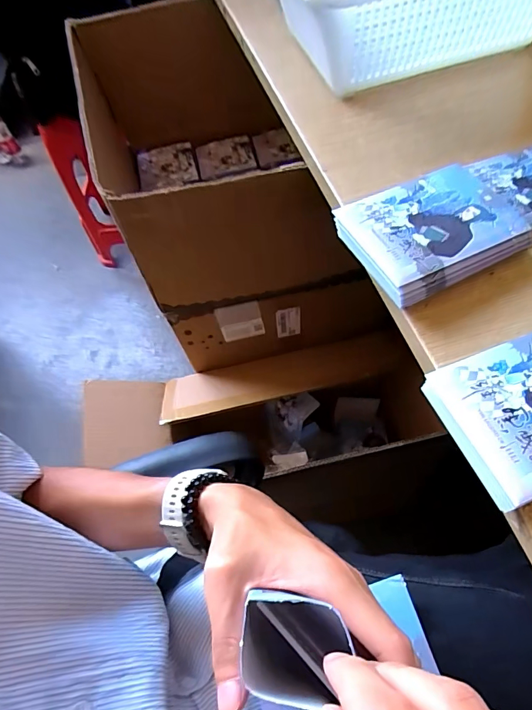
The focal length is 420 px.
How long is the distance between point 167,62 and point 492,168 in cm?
69.1

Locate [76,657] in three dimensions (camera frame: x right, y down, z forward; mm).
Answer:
(-122, 197, 257)

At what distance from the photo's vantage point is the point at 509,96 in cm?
49.6

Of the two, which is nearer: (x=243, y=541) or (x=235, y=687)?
(x=235, y=687)

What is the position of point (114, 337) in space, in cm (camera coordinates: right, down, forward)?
(-47.0, -3.4, 143.0)

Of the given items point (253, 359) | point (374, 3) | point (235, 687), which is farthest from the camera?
point (253, 359)

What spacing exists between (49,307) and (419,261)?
149.4 centimetres

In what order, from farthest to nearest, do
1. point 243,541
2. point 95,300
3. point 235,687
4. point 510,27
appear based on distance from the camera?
point 95,300
point 510,27
point 243,541
point 235,687

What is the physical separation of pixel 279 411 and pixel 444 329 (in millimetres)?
586

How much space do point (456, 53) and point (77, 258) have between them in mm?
1475

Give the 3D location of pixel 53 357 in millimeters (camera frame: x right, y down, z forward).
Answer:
(-643, 30, 1397)

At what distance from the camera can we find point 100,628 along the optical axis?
0.904 ft

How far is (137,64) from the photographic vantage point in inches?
35.99

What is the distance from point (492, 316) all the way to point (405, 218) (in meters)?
0.115

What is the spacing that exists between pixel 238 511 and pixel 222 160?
913 mm

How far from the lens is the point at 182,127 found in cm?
105.8

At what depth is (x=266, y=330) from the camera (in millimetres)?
806

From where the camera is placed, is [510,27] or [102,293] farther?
[102,293]

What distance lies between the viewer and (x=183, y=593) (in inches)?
14.68

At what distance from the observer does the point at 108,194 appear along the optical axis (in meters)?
0.569

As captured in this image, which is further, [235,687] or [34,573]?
[34,573]

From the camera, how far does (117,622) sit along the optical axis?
0.934ft

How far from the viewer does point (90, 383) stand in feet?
2.669
